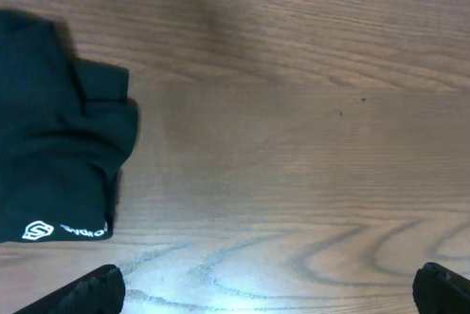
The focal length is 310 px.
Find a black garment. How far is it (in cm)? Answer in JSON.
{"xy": [52, 118], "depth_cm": 27.4}
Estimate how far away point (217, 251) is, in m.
0.345
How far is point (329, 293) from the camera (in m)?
0.376
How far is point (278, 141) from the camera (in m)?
0.370
